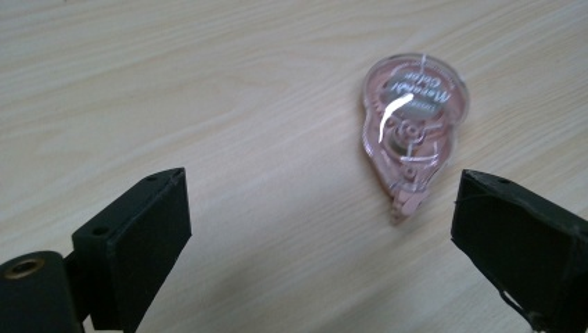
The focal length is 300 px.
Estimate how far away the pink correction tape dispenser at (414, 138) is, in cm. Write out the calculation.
True span ≈ 4.4 cm
Edge pixels: (364, 138), (454, 138)
Span in the image = 454 - 364 = 90 px
Depth = focal length * true span / span in the image = 300 * 4.4 / 90 = 14.7 cm
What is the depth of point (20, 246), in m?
0.121
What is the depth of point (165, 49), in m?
0.181
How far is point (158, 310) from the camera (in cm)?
11.0
